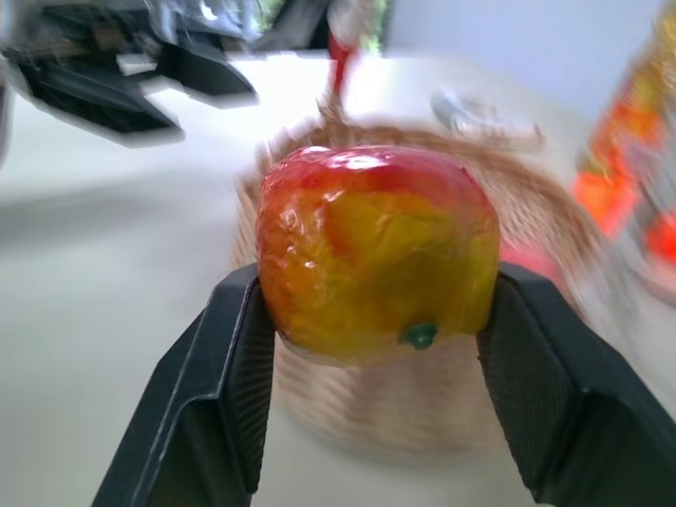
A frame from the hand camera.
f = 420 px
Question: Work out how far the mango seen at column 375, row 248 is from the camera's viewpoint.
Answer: I'd estimate 7.2 cm.

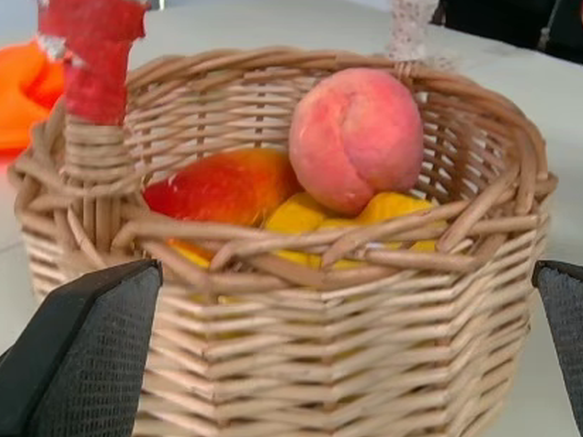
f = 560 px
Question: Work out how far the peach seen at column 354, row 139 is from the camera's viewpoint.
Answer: I'd estimate 24.8 cm.

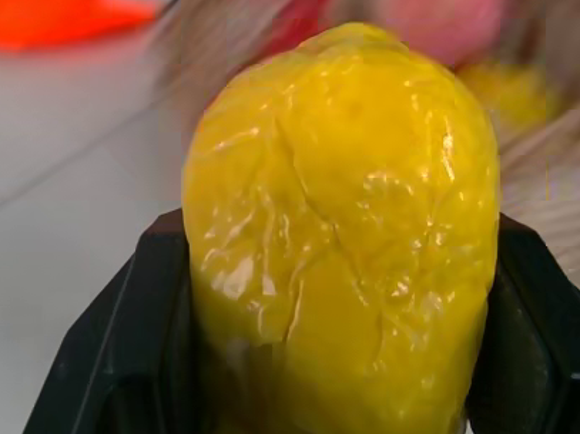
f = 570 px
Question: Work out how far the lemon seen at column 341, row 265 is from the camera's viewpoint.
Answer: I'd estimate 6.5 cm.

